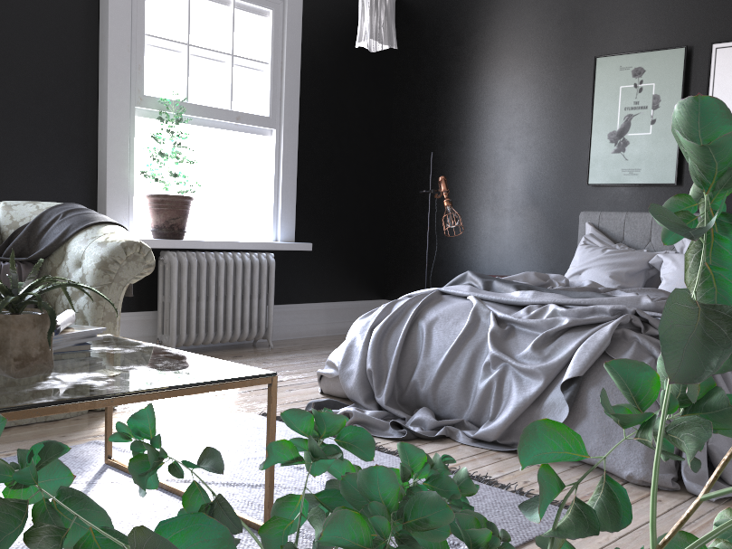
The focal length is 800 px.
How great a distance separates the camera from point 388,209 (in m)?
8.45

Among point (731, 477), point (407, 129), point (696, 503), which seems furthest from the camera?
point (407, 129)

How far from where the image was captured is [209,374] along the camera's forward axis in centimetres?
261

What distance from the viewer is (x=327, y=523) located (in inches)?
15.9

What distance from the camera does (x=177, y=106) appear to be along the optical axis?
6.45 m

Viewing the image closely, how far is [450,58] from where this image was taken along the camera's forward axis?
7.87 m

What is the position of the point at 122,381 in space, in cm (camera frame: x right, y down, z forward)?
(-74, 32, 245)

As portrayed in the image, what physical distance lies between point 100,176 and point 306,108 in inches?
86.6

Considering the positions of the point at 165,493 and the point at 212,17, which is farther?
the point at 212,17

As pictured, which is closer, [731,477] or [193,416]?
[731,477]

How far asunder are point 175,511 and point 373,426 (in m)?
1.45

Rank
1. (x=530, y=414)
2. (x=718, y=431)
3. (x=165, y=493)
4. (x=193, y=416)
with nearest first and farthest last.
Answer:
(x=718, y=431) → (x=165, y=493) → (x=530, y=414) → (x=193, y=416)

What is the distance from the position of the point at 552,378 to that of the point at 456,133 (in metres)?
4.40

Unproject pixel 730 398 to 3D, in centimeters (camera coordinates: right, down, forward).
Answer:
(19, 6, 40)

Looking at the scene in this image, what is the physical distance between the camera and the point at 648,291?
5.29 m

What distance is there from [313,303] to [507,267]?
6.19 feet

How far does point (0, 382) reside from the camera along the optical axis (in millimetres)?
2371

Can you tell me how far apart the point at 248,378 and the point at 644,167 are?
480 centimetres

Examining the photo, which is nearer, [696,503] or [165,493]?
[696,503]

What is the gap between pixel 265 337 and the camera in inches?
274

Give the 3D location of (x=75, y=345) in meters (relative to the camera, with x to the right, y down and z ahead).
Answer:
(-1.05, 0.26, 2.95)

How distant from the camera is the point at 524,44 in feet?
23.9

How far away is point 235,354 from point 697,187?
6339 mm
